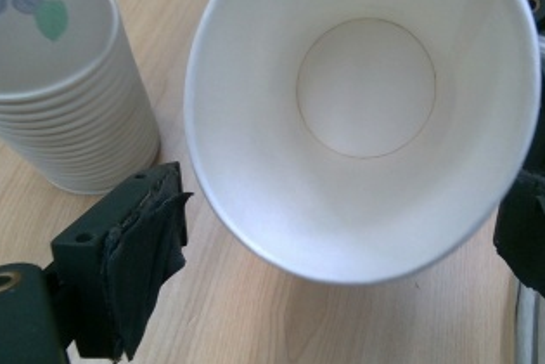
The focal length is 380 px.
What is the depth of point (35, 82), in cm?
13.3
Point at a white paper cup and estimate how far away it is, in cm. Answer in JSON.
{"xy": [362, 77], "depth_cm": 12.3}
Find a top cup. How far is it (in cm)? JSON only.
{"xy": [26, 19], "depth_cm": 11.6}
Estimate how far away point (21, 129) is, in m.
0.15
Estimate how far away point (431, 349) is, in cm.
20.9
